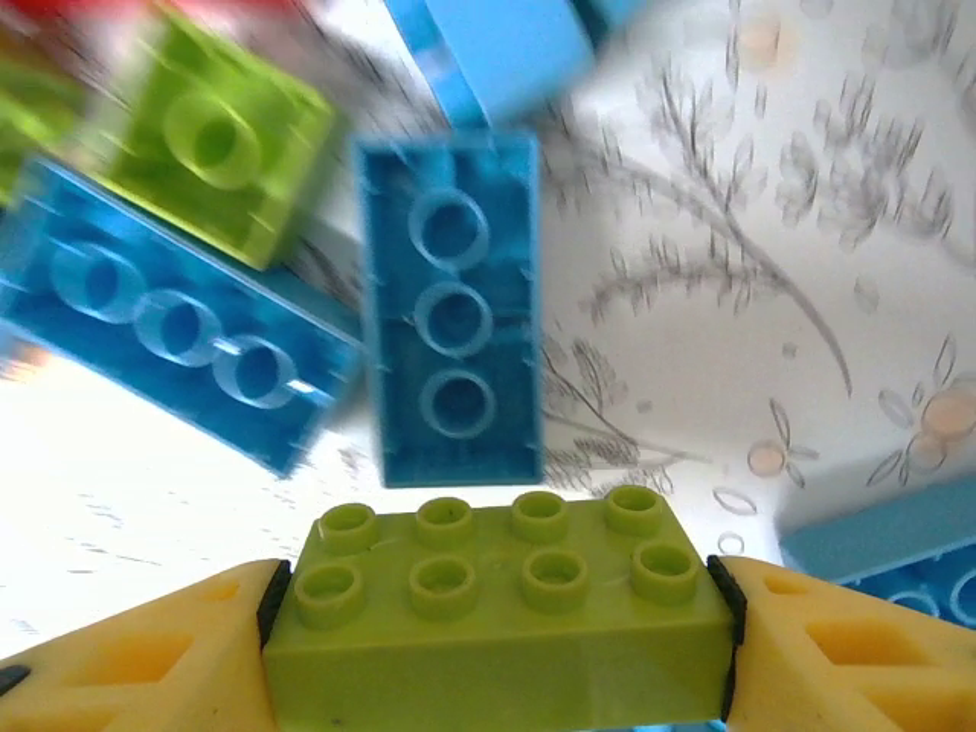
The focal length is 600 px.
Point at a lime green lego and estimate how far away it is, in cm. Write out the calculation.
Location: (543, 613)
Edge pixels: (273, 630), (722, 600)
Size in pixels = √((722 - 273)² + (630 - 600)²) = 450 px
True size ≈ 5.9 cm
Distance from the camera = focal length × true size / size in pixels = 600 × 5.9 / 450 = 7.9 cm
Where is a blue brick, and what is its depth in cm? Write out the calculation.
Location: (449, 202)
Edge pixels: (447, 138), (454, 484)
Size in pixels = √((454 - 447)² + (484 - 138)²) = 346 px
True size ≈ 6.5 cm
Distance from the camera = focal length × true size / size in pixels = 600 × 6.5 / 346 = 11.3 cm
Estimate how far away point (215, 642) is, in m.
0.069
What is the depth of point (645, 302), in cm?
12.9
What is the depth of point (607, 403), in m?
0.134
